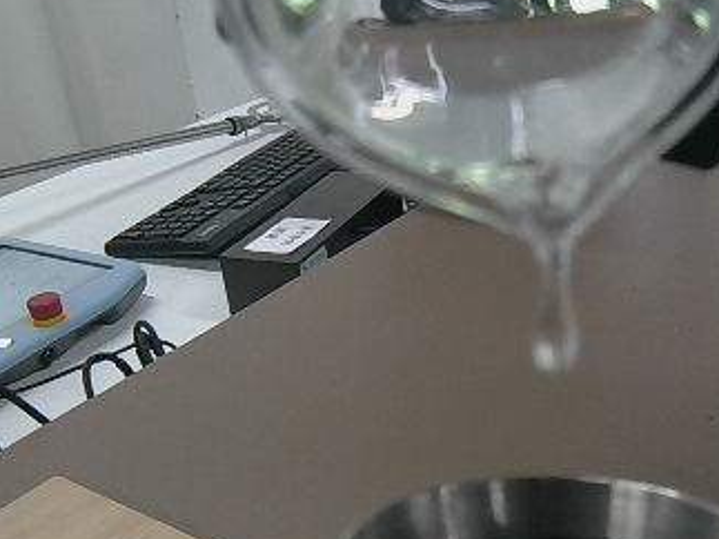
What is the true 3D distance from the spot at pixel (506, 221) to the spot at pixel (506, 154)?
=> I'd say 0.008 m.
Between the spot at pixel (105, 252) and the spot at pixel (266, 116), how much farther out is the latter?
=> 0.400 m behind.
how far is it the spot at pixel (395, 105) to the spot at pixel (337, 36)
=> 0.007 m or so.
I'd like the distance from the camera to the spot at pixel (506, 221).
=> Estimated at 0.092 m.
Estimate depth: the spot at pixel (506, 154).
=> 0.085 m, roughly.
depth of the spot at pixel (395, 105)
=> 0.086 m, roughly.
